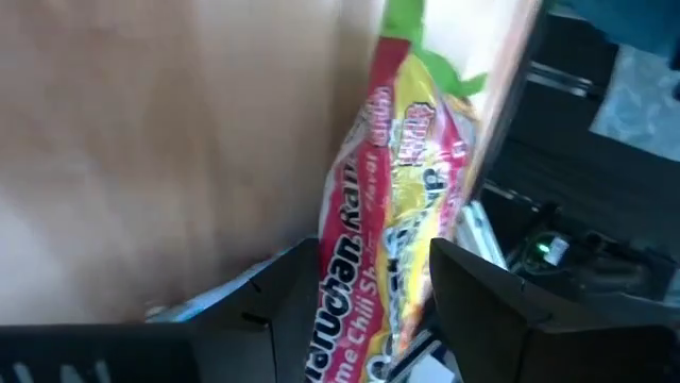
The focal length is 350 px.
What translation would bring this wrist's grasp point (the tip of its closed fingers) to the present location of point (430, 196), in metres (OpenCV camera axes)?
(0.018, -0.019, 0.000)

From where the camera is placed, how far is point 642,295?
0.382 metres

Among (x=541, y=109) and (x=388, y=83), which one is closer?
(x=388, y=83)

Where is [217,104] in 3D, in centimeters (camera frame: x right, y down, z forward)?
(-3.3, -2.3, 8.9)

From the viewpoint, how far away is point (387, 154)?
93mm

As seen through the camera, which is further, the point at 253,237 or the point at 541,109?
the point at 541,109

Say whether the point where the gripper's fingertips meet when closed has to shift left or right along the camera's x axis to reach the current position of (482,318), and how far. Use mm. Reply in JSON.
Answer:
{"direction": "right", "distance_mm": 20}

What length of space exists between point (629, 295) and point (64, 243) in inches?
20.28

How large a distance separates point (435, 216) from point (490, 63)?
101 millimetres

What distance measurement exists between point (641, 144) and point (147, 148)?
2106mm

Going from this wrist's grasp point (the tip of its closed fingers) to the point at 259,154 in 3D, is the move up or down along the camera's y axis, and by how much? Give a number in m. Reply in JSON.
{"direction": "up", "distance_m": 0.031}

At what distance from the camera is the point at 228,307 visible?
2.52 inches

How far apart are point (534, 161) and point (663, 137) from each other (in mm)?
597

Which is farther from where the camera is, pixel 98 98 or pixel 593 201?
pixel 593 201

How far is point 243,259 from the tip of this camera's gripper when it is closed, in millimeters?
50

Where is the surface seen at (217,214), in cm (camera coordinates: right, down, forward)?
(-3.9, 0.6, 10.7)

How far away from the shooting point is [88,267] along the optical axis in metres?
0.088

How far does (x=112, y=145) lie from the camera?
77 millimetres

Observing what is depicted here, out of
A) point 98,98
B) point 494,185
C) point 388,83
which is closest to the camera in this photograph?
point 98,98

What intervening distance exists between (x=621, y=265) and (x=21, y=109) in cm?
52.2

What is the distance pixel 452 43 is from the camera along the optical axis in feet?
0.468

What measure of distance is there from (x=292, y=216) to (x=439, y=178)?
5.6 centimetres

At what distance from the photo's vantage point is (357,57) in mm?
113

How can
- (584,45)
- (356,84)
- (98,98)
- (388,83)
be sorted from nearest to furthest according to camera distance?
(98,98) < (388,83) < (356,84) < (584,45)

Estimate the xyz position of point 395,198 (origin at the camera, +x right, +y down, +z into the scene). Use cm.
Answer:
(1.5, 0.1, 9.8)

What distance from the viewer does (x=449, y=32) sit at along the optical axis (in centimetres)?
13.9

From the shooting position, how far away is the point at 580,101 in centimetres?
175.8
